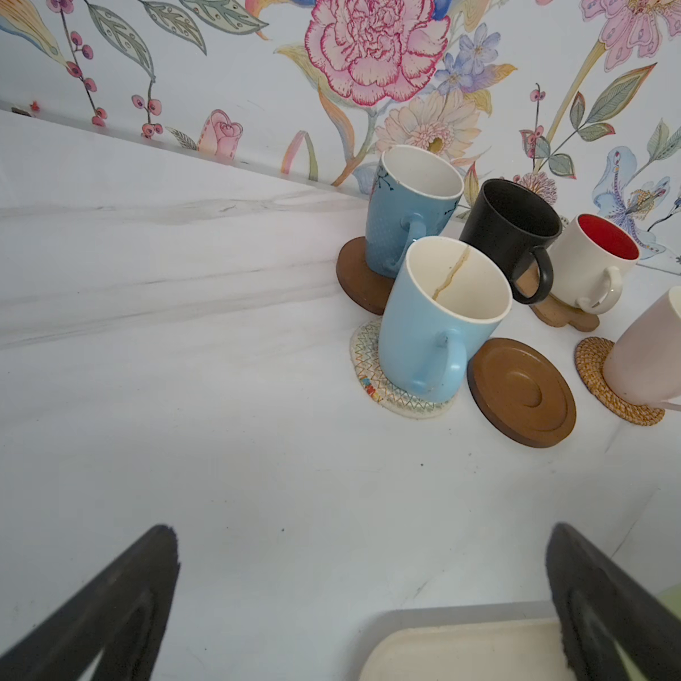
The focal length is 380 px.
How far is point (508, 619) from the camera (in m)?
0.250
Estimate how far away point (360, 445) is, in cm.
29.4
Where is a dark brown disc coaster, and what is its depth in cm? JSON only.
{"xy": [521, 391], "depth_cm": 36.8}
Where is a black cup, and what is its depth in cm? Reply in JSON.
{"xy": [517, 209], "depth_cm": 41.2}
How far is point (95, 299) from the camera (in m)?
0.304
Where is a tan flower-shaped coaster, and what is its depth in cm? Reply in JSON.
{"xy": [592, 350], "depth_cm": 44.3}
